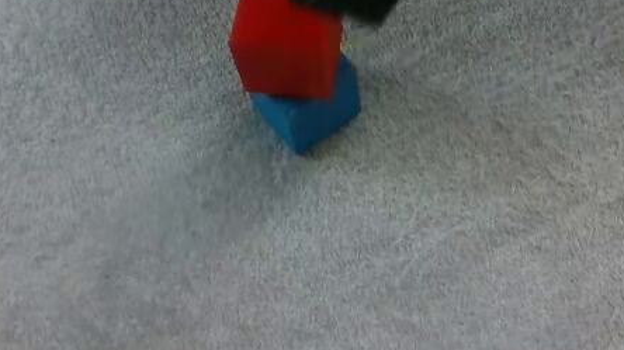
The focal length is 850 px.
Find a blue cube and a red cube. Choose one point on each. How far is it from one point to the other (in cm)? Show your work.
Blue cube: pixel (304, 122), depth ≈ 35.1 cm
Red cube: pixel (284, 42), depth ≈ 31.2 cm
Difference across the image ≈ 2.8 cm
Depth difference = 35.1 − 31.2 = 3.9 cm
Straight-line distance = √(difference across the image² + depth difference²) = √(2.8² + 3.9²) = 4.8 cm
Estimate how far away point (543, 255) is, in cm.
35.0
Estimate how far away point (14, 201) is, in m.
0.360
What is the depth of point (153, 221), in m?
0.356
